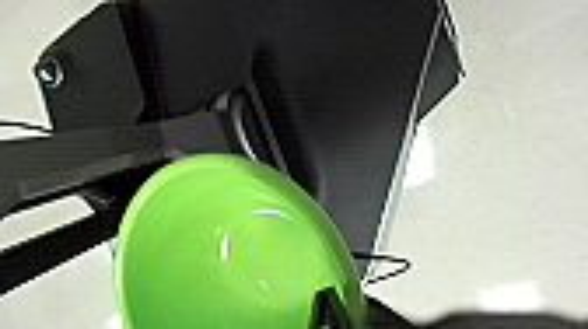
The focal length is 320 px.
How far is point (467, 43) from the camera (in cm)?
60.1
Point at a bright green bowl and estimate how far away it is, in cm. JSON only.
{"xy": [232, 250], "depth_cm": 18.0}
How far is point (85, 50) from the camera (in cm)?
53.0
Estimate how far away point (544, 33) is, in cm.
56.6
